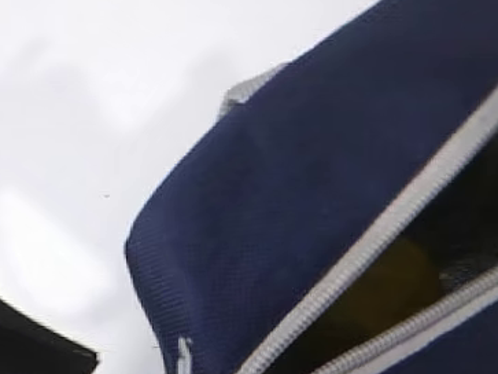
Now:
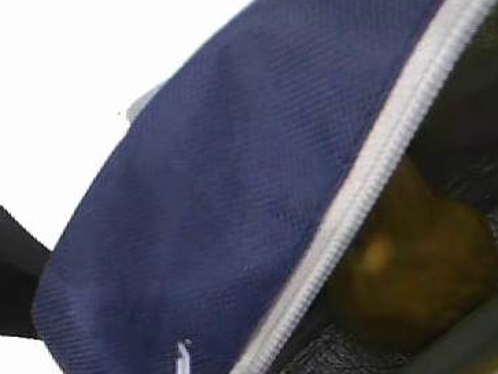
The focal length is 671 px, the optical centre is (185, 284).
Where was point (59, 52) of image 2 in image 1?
[61, 149]
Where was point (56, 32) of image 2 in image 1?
[58, 132]
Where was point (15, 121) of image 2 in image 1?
[22, 208]
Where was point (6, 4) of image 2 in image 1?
[13, 108]
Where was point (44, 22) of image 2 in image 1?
[48, 124]
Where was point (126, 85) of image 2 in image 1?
[120, 177]
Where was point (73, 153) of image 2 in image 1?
[74, 235]
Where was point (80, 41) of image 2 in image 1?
[79, 140]
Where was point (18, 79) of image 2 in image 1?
[24, 172]
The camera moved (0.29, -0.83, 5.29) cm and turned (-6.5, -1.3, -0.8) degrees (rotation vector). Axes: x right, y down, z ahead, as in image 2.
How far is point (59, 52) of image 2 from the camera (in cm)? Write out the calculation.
Match in image 1: (61, 149)
Lens distortion: small
Without the rotation = (61, 149) rotated by (6.5, 1.3, 0.8) degrees = (76, 67)
Shift in x = 76 - 59 = 17 px
Pixels from centre = 76 - 185 = -109 px
Depth = (focal length × move right - pixels from centre × move ahead) / shift = (671 × 0.29 - (-109) × 5.29) / 17 = (194.59 - (-576.61)) / 17 = 771.2 / 17 = 45.4 cm
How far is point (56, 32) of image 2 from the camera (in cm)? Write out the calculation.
Match in image 1: (58, 132)
Lens distortion: small
Without the rotation = (58, 132) rotated by (6.5, 1.3, 0.8) degrees = (73, 49)
Shift in x = 73 - 56 = 17 px
Pixels from centre = 73 - 185 = -112 px
Depth = (focal length × move right - pixels from centre × move ahead) / shift = (671 × 0.29 - (-112) × 5.29) / 17 = (194.59 - (-592.48)) / 17 = 787.07 / 17 = 46.3 cm
